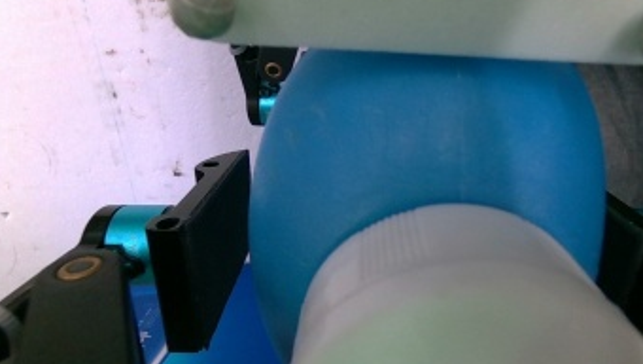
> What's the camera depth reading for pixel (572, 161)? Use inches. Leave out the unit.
3.0
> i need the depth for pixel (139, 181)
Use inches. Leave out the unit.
13.7
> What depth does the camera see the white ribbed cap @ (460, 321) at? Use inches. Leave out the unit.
2.1
